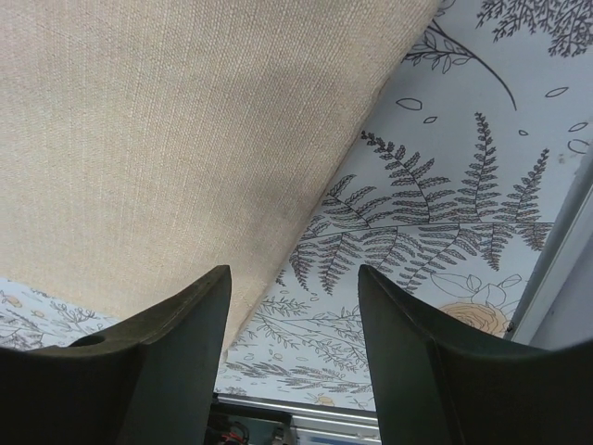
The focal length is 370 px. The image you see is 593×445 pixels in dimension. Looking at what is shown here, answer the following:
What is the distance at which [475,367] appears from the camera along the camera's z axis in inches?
2.01

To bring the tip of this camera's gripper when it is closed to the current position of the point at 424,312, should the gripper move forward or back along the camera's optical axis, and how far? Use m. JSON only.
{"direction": "back", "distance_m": 0.056}

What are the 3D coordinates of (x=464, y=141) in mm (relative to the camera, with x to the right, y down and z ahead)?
(59, -30, 127)

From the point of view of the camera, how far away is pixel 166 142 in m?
0.148

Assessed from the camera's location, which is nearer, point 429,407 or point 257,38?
point 429,407

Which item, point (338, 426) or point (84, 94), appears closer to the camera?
point (84, 94)

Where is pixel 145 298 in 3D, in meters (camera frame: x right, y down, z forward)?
(-0.096, 0.046, 0.229)

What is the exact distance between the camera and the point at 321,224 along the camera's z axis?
0.539 ft

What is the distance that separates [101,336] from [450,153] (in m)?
0.122

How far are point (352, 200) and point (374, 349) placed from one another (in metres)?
0.061

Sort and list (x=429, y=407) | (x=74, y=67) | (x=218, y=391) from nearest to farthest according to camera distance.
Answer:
(x=429, y=407) → (x=74, y=67) → (x=218, y=391)

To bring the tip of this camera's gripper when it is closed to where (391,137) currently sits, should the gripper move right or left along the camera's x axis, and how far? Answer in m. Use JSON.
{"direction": "right", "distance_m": 0.035}

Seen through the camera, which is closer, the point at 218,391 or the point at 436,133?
the point at 436,133

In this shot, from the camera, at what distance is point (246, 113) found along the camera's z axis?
0.440 feet

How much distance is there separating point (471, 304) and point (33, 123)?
21.8 cm

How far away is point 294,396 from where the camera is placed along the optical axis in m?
0.290

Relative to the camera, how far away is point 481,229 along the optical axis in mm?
151

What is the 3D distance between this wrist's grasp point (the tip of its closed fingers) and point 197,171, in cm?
6.0

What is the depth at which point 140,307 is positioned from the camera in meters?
0.237

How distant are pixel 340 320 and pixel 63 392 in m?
0.174

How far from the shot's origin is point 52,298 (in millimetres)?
250

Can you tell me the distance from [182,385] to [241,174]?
89mm

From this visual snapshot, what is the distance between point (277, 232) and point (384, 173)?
5.7 centimetres

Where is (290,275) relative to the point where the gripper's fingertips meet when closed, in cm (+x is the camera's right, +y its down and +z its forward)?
(-0.2, 0.7, 4.2)

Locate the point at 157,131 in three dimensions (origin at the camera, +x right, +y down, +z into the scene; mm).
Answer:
(-56, -38, 145)

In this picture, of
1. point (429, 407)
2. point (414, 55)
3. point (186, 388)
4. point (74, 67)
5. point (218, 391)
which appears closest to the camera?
point (429, 407)

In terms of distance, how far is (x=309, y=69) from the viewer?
0.120 m
